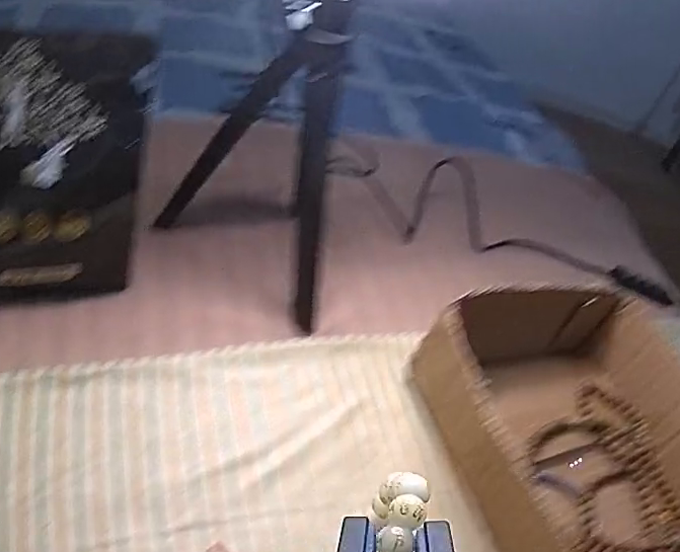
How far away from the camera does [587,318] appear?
16.48 inches

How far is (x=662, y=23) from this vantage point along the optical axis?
1.794 m

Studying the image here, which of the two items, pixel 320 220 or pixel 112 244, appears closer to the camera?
pixel 112 244

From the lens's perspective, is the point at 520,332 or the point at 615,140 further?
the point at 615,140

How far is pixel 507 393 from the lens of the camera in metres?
0.385

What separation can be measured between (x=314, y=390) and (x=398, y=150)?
326 millimetres

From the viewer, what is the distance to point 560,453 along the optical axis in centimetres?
35.9

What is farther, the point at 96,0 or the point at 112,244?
the point at 96,0

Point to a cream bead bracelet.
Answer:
(398, 551)

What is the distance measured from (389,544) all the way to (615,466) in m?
0.314

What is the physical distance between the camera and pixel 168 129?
20.48 inches

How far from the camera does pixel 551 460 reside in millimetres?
353

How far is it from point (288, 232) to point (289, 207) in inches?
1.26

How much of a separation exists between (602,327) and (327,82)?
26.1 cm

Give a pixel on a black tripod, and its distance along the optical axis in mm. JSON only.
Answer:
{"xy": [312, 150], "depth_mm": 352}

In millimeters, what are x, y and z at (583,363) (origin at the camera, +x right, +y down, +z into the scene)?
(179, 61, 432)

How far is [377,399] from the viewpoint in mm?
356

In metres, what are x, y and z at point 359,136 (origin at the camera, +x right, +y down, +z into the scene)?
(0.017, -0.137, 0.602)

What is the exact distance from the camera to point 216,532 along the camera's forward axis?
0.268 metres
